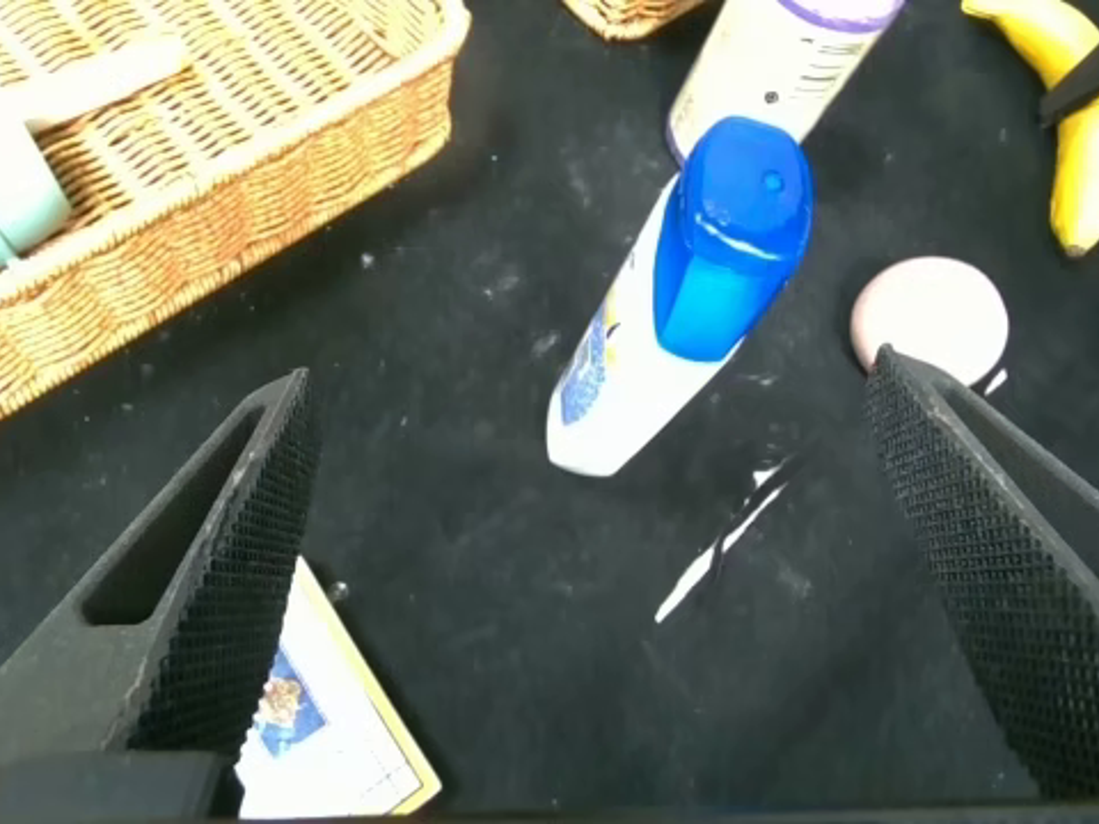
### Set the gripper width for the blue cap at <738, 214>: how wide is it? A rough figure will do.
4cm

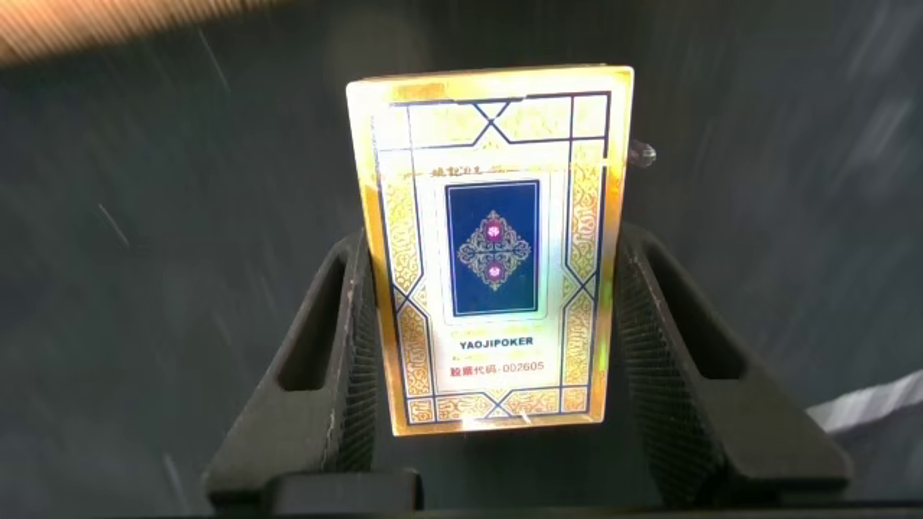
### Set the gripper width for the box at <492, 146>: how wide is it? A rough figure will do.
6cm

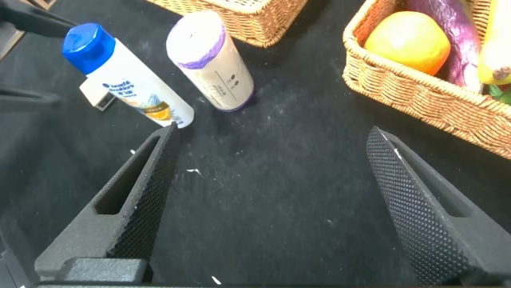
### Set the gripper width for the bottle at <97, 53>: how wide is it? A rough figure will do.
4cm

